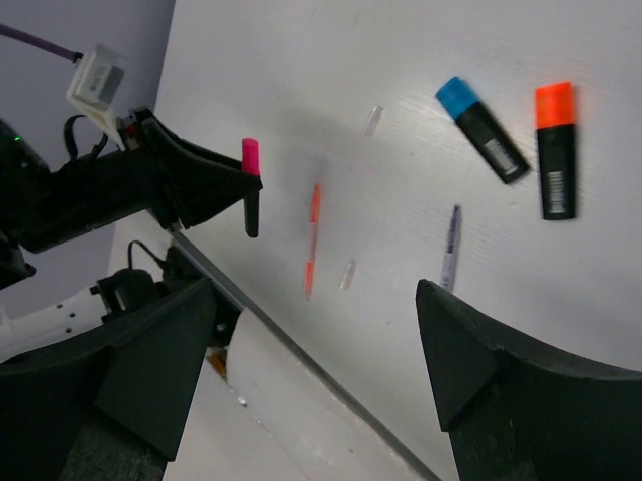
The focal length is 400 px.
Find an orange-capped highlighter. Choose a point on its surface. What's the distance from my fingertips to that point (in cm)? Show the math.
Where the fingertips would meet: at (314, 288), depth: about 14.9 cm
Orange-capped highlighter: at (554, 99), depth: about 29.8 cm
Ahead = object depth - fingertip depth = 29.8 - 14.9 = 14.9 cm
Right of the fingertips: about 17.7 cm
Down from the fingertips: about -12.5 cm
Total distance = sqrt(ahead^2 + right^2 + down^2) = sqrt(14.9^2 + 17.7^2 + (-12.5)^2) = 26.3 cm
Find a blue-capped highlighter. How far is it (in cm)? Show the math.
Position in the image: (471, 115)
Opposite edges: (446, 84), (520, 177)
Size in pixels = sqrt((520 - 446)^2 + (177 - 84)^2) = 119 px
Actual size: about 10.4 cm
Distance from the camera = focal length * actual size / size in pixels = 400 * 10.4 / 119 = 35.0 cm
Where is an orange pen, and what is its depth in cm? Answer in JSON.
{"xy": [308, 275], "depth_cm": 48.9}
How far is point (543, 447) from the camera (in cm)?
6.3
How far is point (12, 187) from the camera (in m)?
0.28
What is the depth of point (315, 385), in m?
0.49
